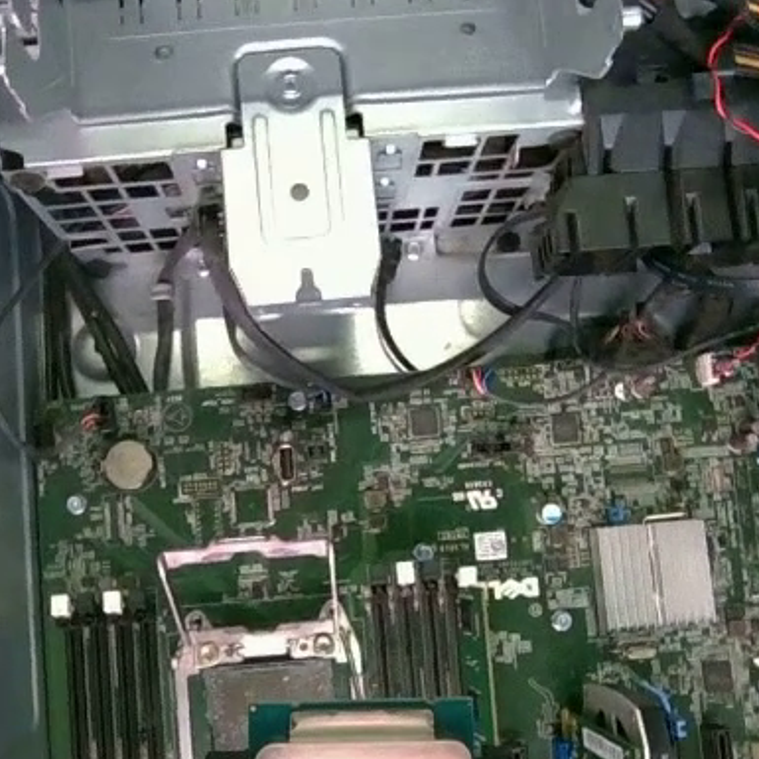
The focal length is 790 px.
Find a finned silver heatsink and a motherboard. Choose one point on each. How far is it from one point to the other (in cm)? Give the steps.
Finned silver heatsink: pixel (653, 574), depth ≈ 31.3 cm
Motherboard: pixel (545, 554), depth ≈ 32.0 cm
Gap across the image ≈ 4.2 cm
Depth gap = 32.0 − 31.3 = 0.7 cm
Straight-line distance = √(gap across the image² + depth gap²) = √(4.2² + 0.7²) = 4.3 cm
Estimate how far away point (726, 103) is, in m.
0.250
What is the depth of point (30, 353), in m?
0.331
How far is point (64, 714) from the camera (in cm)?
31.6
